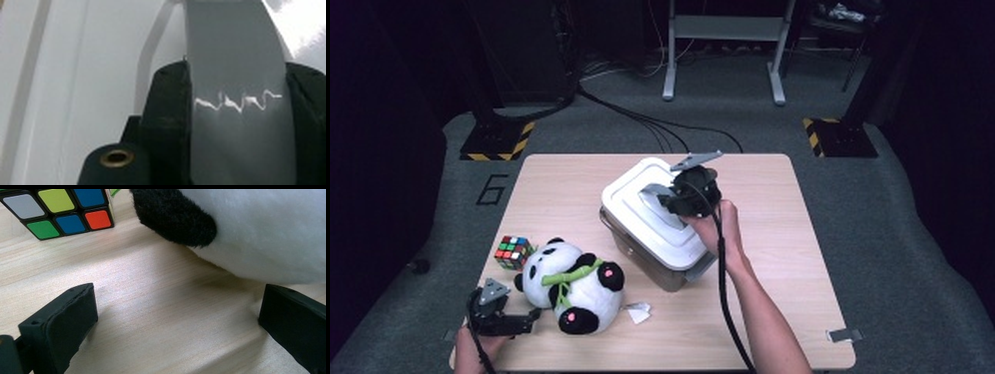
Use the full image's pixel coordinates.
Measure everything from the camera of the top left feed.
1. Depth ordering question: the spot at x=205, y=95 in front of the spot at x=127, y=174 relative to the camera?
no
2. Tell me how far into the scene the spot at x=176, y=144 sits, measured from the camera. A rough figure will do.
75 millimeters
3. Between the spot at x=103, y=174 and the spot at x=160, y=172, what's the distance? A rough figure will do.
13 millimeters
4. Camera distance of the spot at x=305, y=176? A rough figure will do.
81 millimeters
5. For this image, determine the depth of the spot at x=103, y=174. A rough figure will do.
68 millimeters
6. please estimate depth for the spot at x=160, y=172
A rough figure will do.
77 millimeters
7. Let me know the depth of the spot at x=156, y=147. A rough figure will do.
76 millimeters
